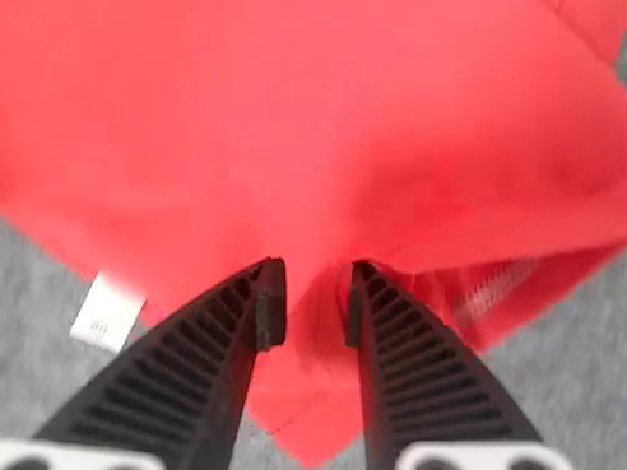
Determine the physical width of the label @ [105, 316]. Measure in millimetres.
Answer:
17 mm
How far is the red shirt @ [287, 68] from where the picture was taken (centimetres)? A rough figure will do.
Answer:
17 cm
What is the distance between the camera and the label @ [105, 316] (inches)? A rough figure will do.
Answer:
7 in
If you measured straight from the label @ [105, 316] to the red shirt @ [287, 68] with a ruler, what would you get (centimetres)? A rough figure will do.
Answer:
10 cm
